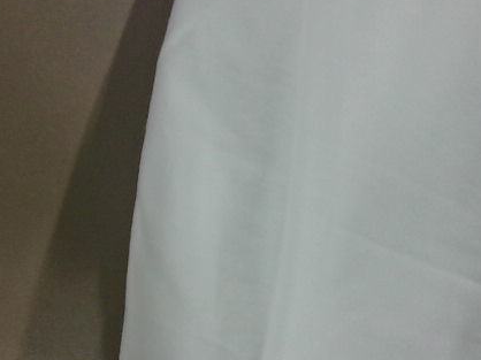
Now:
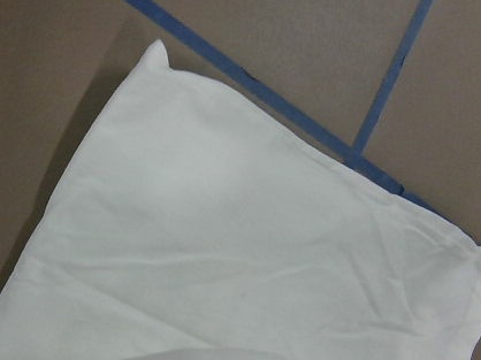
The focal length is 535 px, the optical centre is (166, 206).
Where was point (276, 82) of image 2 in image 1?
out of view
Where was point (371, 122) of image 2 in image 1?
out of view
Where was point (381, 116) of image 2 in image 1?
out of view
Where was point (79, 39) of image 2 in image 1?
out of view
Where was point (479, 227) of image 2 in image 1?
out of view
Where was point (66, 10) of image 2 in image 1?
out of view
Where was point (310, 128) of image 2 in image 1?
out of view
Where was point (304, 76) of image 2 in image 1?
out of view
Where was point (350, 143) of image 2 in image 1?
out of view
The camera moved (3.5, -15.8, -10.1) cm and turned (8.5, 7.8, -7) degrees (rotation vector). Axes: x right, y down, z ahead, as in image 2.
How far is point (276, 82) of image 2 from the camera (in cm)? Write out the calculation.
Same point in image 1: out of view, so can't triangulate
Depth ≈ 33.2 cm
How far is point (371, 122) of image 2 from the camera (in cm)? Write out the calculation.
Same point in image 1: out of view, so can't triangulate
Depth ≈ 35.8 cm
